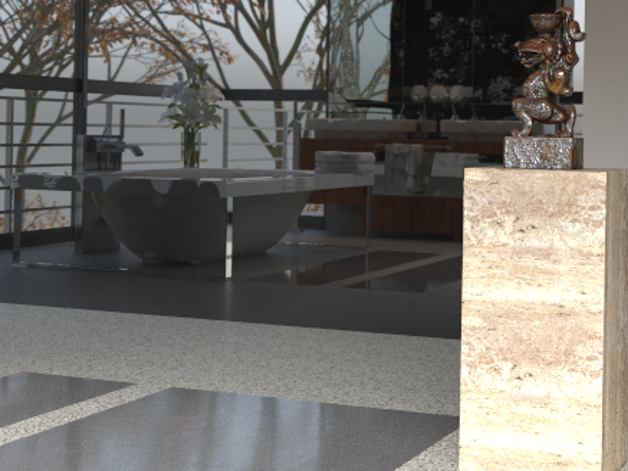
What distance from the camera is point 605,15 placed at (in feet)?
14.6

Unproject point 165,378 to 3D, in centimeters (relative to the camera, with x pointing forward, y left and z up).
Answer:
(403, 45, -44)

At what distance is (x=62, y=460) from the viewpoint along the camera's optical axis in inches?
120

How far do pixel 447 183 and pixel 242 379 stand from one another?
1217 millimetres

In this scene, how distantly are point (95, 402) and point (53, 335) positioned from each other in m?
1.21

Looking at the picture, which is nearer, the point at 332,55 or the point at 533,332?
the point at 533,332

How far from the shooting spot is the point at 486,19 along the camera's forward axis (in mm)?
4651

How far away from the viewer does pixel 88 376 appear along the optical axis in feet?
13.3

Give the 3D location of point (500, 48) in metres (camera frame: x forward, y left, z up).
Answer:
(4.63, -0.69, 0.69)

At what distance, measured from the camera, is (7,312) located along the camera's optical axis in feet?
17.7

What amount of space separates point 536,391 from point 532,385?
0.02 m

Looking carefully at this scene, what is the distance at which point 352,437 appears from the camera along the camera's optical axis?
3281 millimetres

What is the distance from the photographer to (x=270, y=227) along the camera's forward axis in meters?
5.09

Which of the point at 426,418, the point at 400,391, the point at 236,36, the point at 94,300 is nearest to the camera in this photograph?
the point at 426,418

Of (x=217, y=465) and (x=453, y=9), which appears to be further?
(x=453, y=9)

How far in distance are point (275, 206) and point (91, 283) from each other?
3.04 ft

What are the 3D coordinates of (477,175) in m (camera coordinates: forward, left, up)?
(2.85, -0.37, 0.13)

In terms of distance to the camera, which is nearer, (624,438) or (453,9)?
(624,438)

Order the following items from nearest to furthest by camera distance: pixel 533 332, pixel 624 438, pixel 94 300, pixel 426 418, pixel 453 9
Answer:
1. pixel 533 332
2. pixel 624 438
3. pixel 426 418
4. pixel 453 9
5. pixel 94 300

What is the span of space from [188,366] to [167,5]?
1.71m

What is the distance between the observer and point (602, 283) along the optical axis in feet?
9.02

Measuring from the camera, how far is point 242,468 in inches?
117

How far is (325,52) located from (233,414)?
6.10ft
